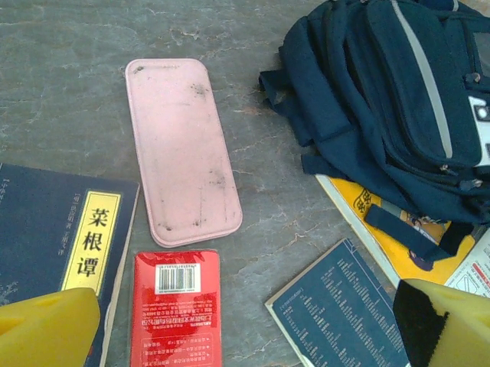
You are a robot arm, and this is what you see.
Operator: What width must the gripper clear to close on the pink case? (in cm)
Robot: 8.8cm
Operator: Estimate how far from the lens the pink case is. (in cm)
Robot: 29.1cm
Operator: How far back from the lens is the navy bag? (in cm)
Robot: 34.1cm
